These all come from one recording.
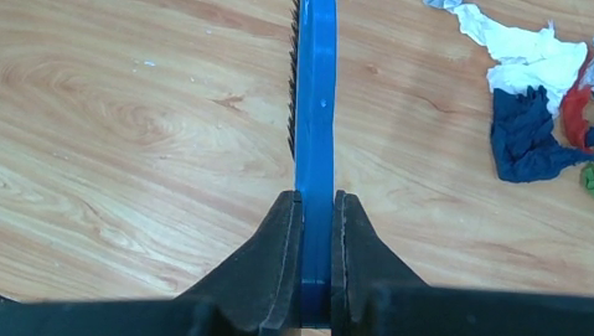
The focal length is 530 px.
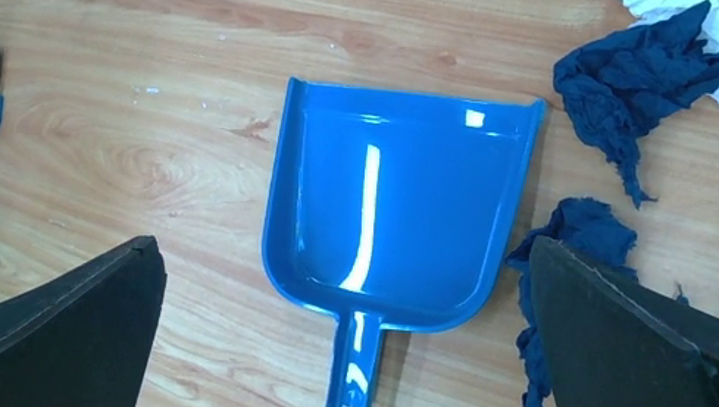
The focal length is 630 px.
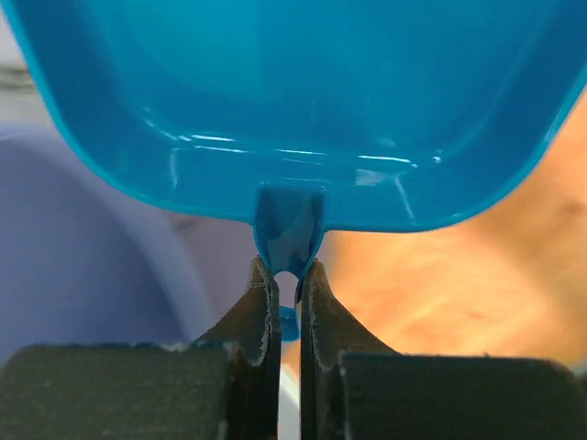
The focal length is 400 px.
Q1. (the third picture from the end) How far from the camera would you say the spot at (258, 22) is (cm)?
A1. 41.7 cm.

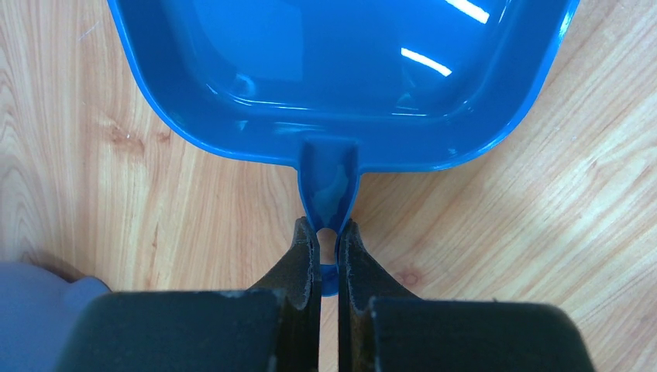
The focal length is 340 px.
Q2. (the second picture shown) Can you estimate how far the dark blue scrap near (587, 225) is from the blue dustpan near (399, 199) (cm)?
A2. Somewhere around 8.9 cm.

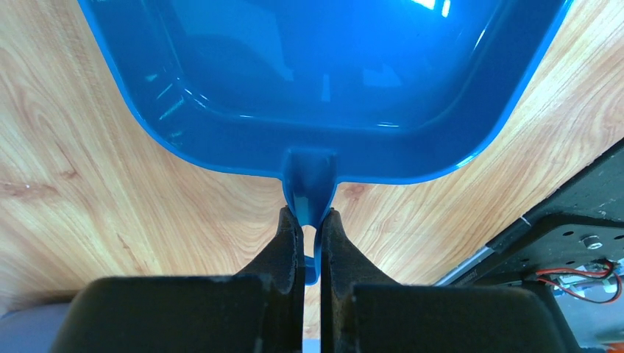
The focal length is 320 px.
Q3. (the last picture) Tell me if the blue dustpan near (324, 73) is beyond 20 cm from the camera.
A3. no

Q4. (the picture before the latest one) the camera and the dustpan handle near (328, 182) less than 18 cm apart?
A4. yes

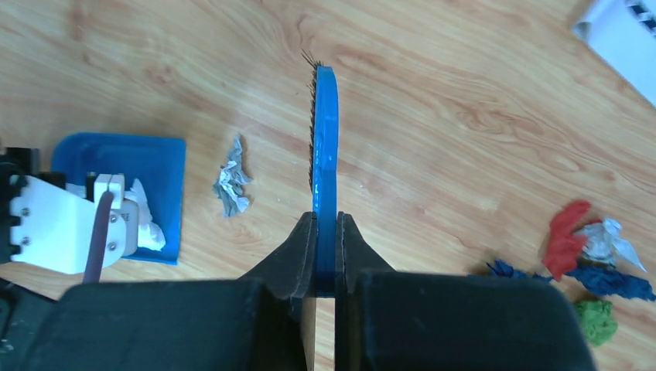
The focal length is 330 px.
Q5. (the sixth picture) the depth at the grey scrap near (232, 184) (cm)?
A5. I'd say 32.7 cm.

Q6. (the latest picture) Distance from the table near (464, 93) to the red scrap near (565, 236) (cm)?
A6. Estimated: 17.0 cm.

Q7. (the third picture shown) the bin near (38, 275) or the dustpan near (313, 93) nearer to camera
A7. That's the dustpan.

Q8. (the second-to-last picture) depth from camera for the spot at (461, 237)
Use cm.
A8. Around 22.1 cm.

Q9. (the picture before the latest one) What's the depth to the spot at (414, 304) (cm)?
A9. It's about 3.2 cm away.

